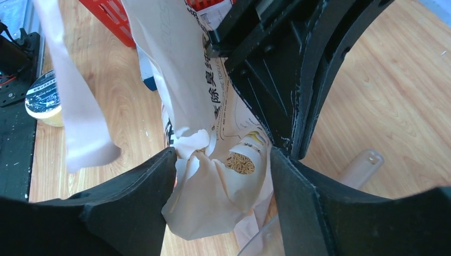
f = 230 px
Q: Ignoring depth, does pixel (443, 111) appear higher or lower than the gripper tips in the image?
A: In the image, pixel (443, 111) appears higher than the gripper tips.
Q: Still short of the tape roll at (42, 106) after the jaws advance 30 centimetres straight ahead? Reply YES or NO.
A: NO
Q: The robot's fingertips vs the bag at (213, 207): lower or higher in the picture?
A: In the picture, the robot's fingertips appear higher than the bag at (213, 207).
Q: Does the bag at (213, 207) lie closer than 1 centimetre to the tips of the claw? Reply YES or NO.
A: NO
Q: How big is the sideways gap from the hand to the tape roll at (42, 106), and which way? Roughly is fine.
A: Close to 31 centimetres left.
